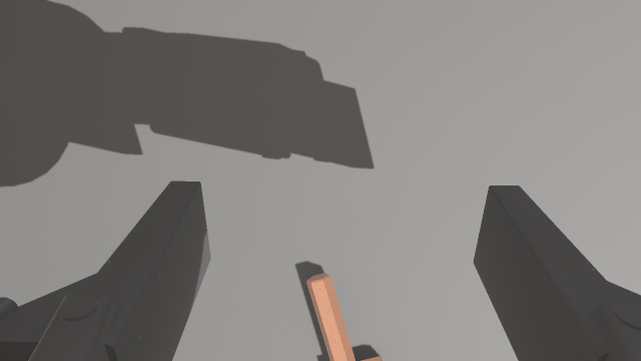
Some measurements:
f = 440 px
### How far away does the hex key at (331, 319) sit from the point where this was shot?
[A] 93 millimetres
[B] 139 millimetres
[B] 139 millimetres

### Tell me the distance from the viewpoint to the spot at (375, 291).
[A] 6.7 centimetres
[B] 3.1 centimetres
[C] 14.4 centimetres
[C] 14.4 centimetres

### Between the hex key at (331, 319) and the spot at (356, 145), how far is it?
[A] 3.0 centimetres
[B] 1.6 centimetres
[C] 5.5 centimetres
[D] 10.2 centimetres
[C] 5.5 centimetres

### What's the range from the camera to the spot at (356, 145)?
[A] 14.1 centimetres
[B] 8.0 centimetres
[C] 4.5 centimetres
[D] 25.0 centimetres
[A] 14.1 centimetres

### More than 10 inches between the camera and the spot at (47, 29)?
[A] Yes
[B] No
[B] No

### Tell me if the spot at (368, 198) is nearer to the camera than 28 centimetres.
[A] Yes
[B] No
[A] Yes

